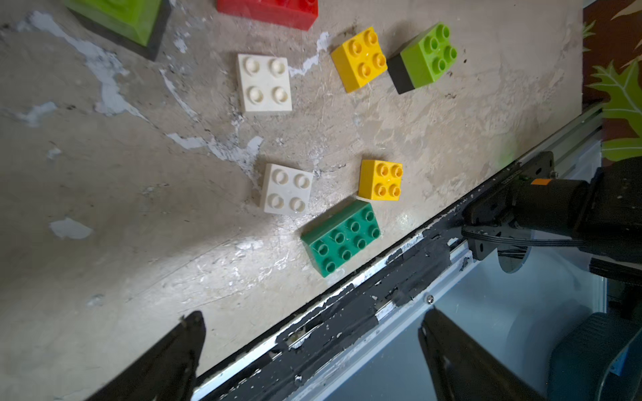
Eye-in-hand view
### Does the green brick located at (x=346, y=233) lie more than 6.2 cm away from the gripper's fingertips in a direct line?
A: No
B: Yes
B

### Horizontal direction for moving the lime brick located at (x=128, y=17) to the green brick located at (x=346, y=233)? (left/right)
A: right
B: left
A

### From the yellow brick located at (x=357, y=57), is the gripper toward the right or left edge of the image?
A: left
B: right
A

### Camera-relative depth: does the lime brick located at (x=128, y=17) move closer or farther to get to the yellow brick located at (x=357, y=57)?
A: closer
B: farther
B

### Which vertical direction in the image leads the gripper away from the lime brick located at (x=128, y=17)?
A: down
B: up
A

### To get to the green brick located at (x=346, y=233), does the yellow brick located at (x=357, y=57) need to travel up or down in the frame?
A: down
B: up
A

